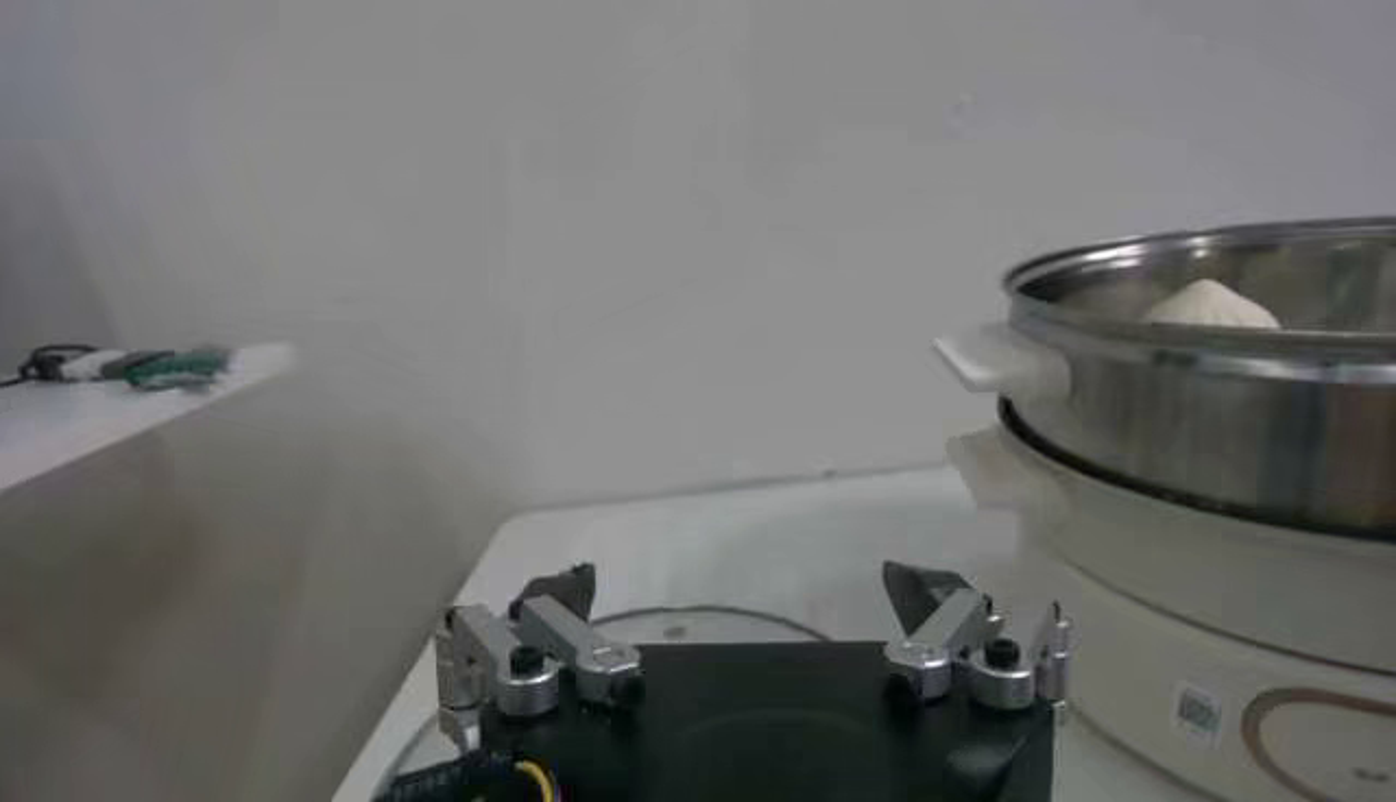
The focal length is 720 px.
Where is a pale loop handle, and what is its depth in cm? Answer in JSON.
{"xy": [1000, 362], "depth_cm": 33.1}
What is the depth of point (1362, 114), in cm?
59.5
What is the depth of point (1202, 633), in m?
0.286
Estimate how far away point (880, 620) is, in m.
0.475
